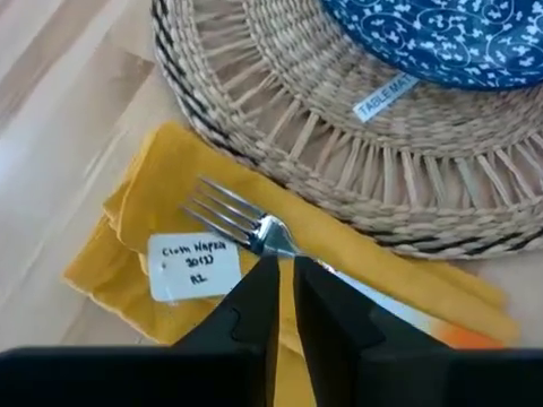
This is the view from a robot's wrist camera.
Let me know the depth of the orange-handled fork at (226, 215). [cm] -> 20.3
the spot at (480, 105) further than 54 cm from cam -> No
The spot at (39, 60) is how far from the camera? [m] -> 0.246
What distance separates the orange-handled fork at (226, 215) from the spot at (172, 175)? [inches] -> 1.4
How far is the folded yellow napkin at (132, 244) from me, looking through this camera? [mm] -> 185
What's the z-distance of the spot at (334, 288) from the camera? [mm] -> 83
